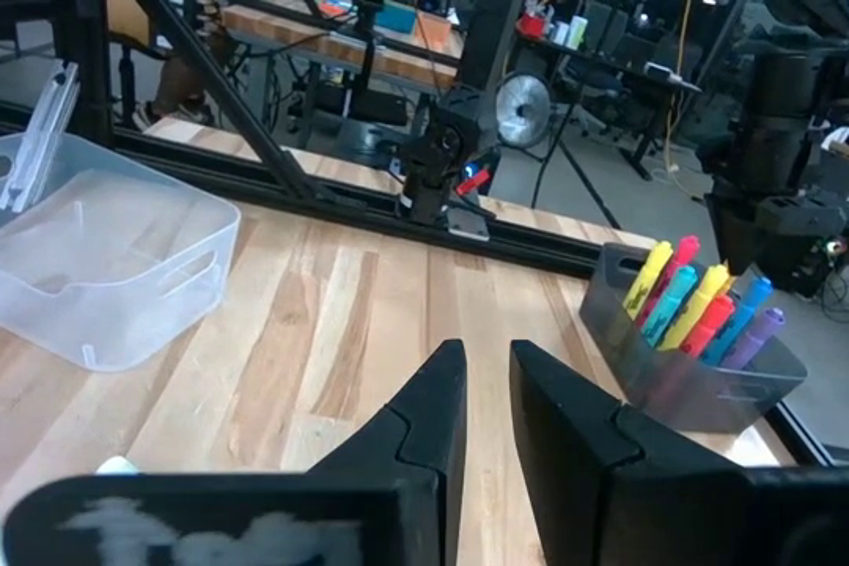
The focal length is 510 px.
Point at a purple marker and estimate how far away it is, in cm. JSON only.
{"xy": [769, 323], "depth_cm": 42.8}
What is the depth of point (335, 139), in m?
2.863
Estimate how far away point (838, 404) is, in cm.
219.2
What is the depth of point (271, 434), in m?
0.337
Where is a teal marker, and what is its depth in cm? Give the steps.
Location: (684, 277)
Opposite edges: (646, 339), (692, 267)
Apparent span = sqrt((692 - 646)^2 + (339 - 267)^2) = 85 px
True span ≈ 7.7 cm
Depth = focal length * true span / apparent span = 510 * 7.7 / 85 = 46.2 cm
